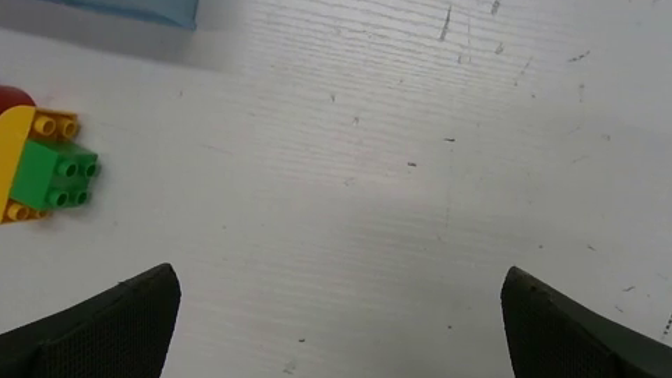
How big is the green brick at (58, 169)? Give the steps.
True span ≈ 3.8 cm
Edge pixels: (47, 209), (66, 140)
Span in the image = √((66 − 47)² + (209 − 140)²) = 72 px
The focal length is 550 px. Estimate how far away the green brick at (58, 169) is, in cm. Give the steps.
Depth = focal length × true span ÷ span in the image = 550 × 3.8 ÷ 72 = 29.0 cm
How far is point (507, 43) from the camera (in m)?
0.261
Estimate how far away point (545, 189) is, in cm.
26.5
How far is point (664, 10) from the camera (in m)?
0.250
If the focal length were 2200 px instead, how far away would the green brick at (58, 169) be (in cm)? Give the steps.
Depth = focal length × true span ÷ span in the image = 2200 × 3.8 ÷ 72 = 116.1 cm
